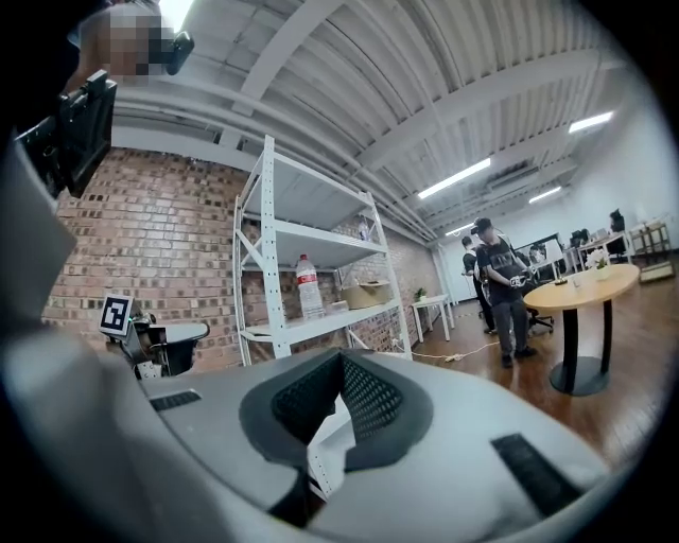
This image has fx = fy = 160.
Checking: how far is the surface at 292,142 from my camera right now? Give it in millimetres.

1262 millimetres

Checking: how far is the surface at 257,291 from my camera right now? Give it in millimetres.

1062 millimetres

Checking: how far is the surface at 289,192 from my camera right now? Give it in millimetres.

1013 millimetres

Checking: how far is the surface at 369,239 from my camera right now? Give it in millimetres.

1220 millimetres

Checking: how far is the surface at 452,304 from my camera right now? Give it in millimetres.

4751 millimetres

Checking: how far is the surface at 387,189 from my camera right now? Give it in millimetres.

2297 millimetres

